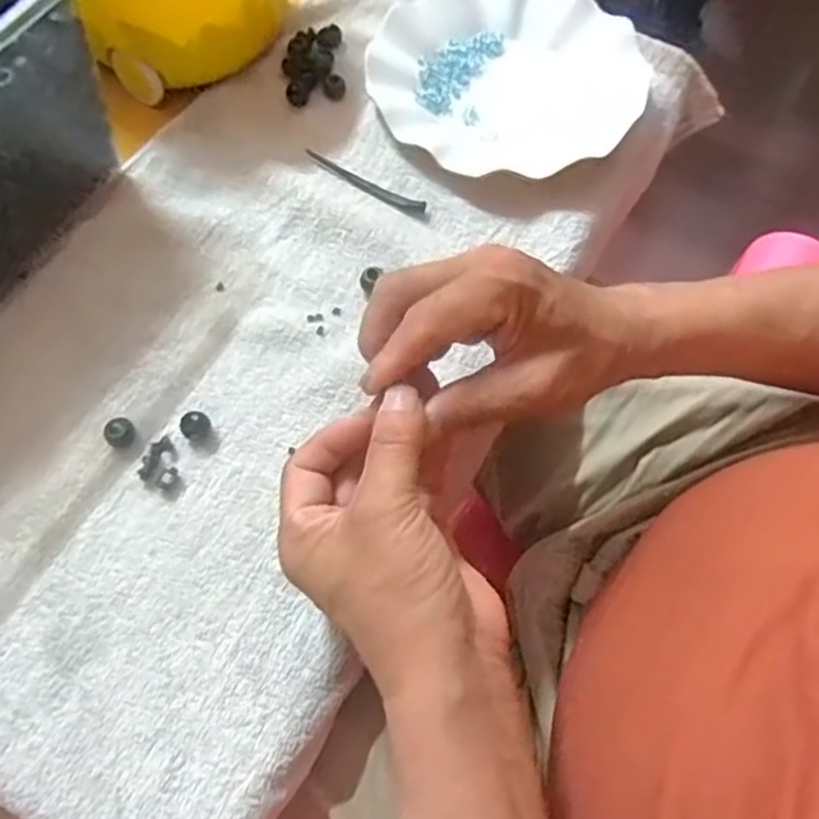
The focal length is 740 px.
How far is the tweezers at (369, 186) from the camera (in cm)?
47.7
